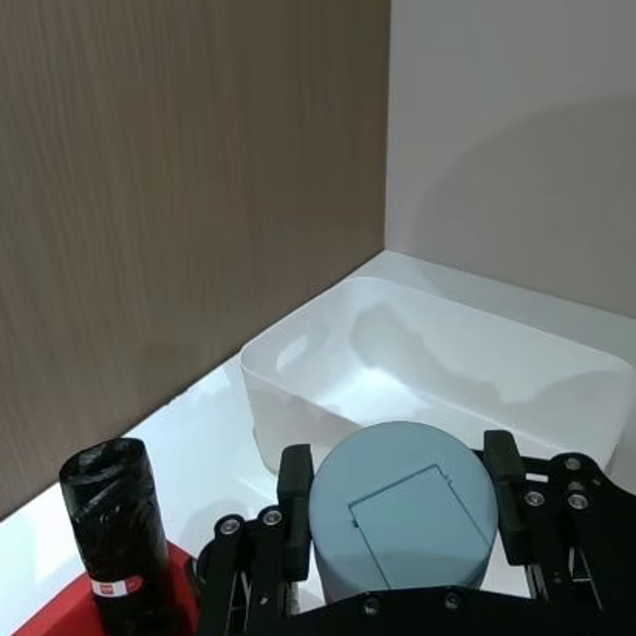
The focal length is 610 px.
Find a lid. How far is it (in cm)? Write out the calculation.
Pixel: (403, 511)
Edges: (310, 517), (496, 498)
Apparent span = sqrt((496 - 310)^2 + (517 - 498)^2) = 187 px
Actual span: about 5.1 cm
Distance = focal length * actual span / apparent span = 610 * 5.1 / 187 = 16.6 cm
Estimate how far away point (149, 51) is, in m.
0.507
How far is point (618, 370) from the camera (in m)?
0.512
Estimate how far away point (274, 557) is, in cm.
15.7
